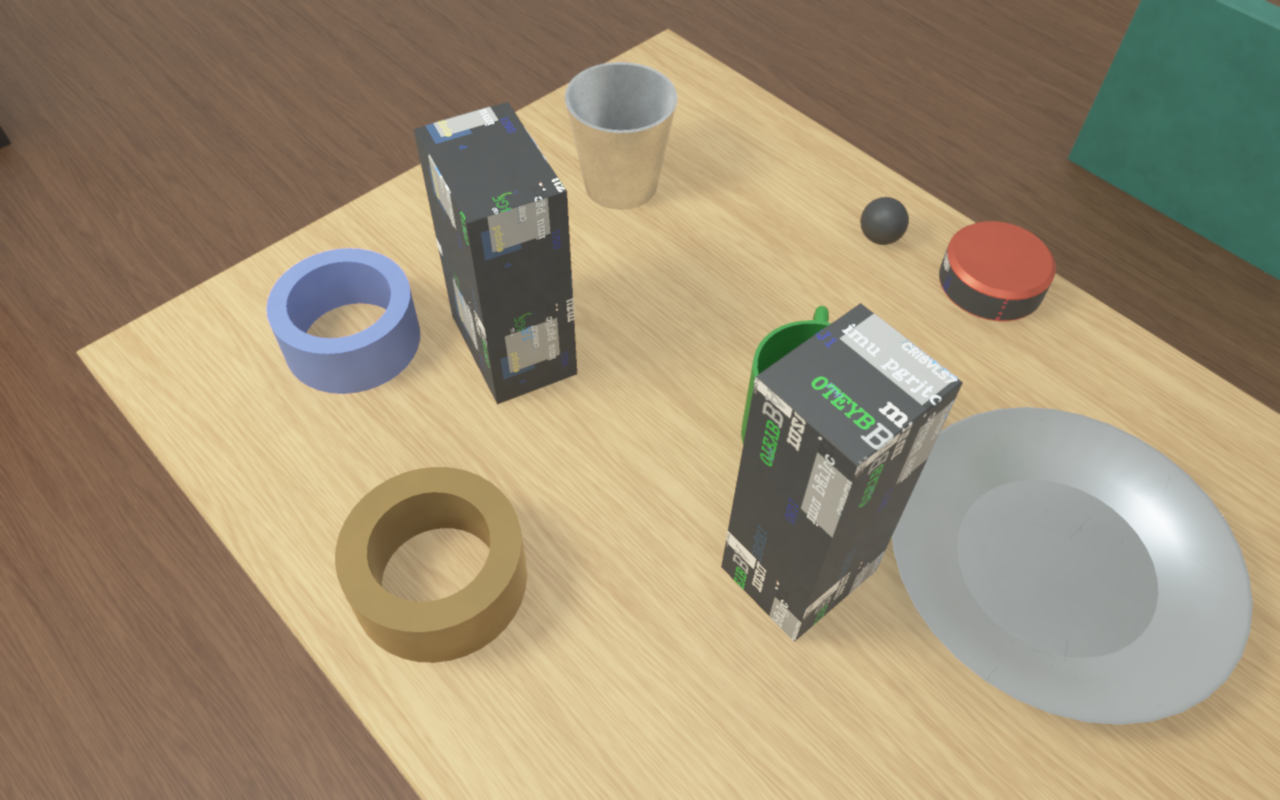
I want to know how far the plate near (1074, 567) is from the camera. Give it in centimeters. -> About 66.4cm.
Distance between the cup near (621, 154) and the plate near (1074, 567) please
Give it in centimeters. -> About 45.6cm.
Which one is farther, camera-wise: the cup near (621, 154) or the box near (831, 465)? -> The cup.
So how far away from us is point (865, 233) in this picture in centimeters? -> About 83.1cm.
How far is the box near (831, 465) from the ball near (884, 220) in centimeters? -> About 39.2cm.
Guess how far the ball near (884, 220) is from the lens. Give it in centimeters. -> About 81.4cm.
